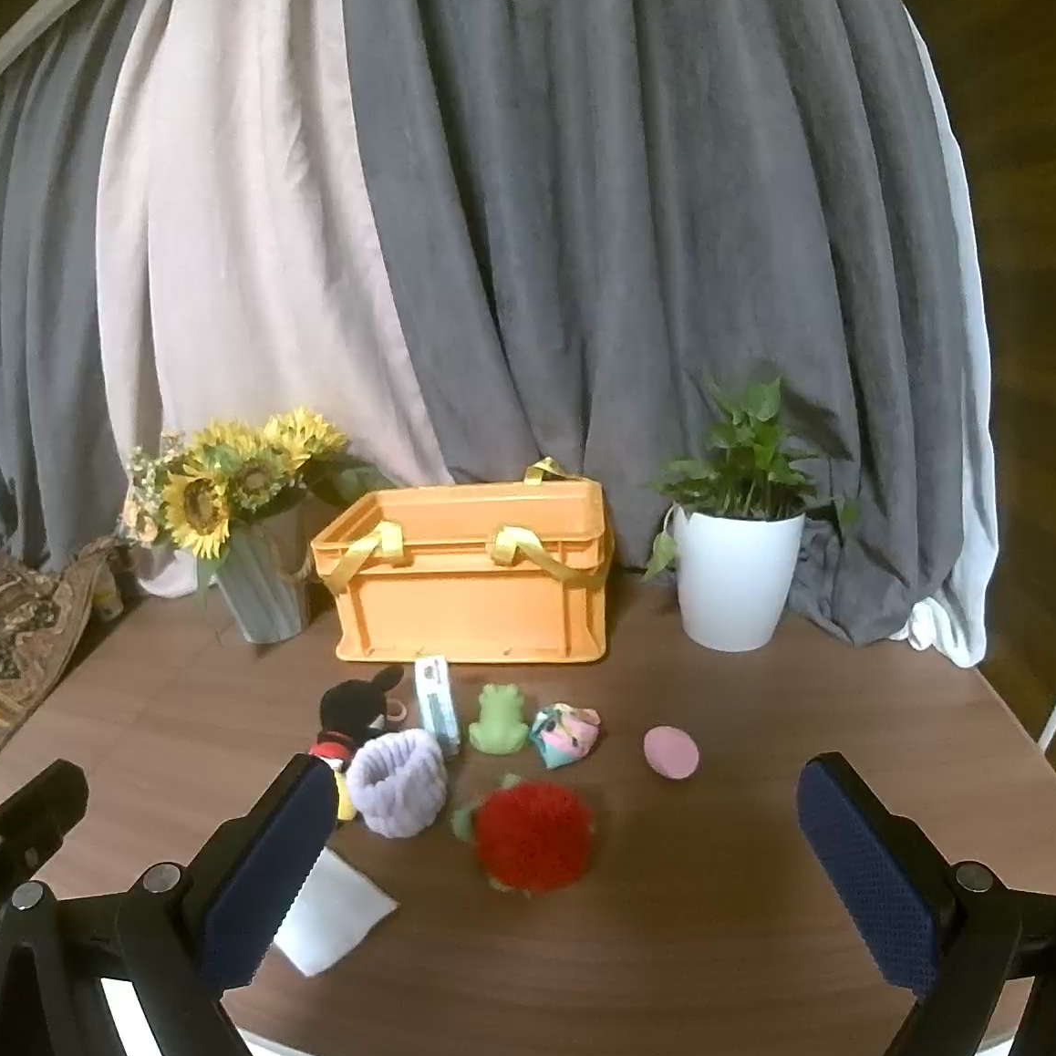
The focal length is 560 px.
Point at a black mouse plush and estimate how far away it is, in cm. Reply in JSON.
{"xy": [352, 713], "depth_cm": 43.4}
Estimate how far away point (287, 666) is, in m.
0.573
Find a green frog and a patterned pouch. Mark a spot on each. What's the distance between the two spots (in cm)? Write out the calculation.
Green frog: pixel (498, 715), depth: about 45.5 cm
Patterned pouch: pixel (564, 733), depth: about 42.7 cm
Offset in the image plane: about 5.5 cm
Depth offset = 45.5 - 42.7 = 2.8 cm
Straight-line distance = sqrt(offset in the image plane^2 + depth offset^2) = sqrt(5.5^2 + 2.8^2) = 6.2 cm
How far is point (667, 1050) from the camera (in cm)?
22.5
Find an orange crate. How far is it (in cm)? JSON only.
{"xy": [471, 572], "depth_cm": 52.4}
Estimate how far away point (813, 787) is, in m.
0.096
